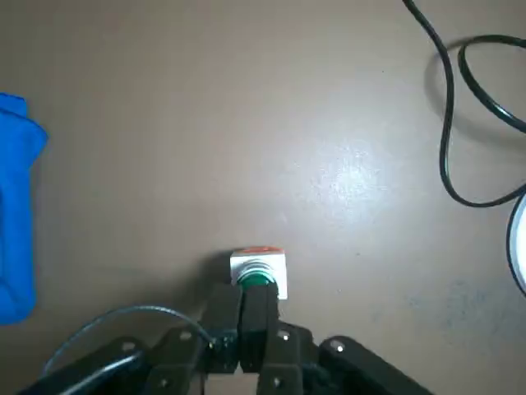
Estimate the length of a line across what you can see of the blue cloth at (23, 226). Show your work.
Physical size ≈ 17.1 cm
Endpoints: (23, 99), (23, 318)
Size in the image = 318 - 99 = 219 px
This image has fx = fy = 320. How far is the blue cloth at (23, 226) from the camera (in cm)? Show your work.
Distance from the camera = focal length × physical size / size in the image = 320 × 17.1 / 219 = 25.0 cm
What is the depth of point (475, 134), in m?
0.25
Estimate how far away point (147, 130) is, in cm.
25.1
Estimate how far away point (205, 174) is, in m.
0.25
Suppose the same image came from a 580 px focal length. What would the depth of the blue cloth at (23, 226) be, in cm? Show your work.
Distance from the camera = focal length × physical size / size in the image = 580 × 17.1 / 219 = 45.3 cm
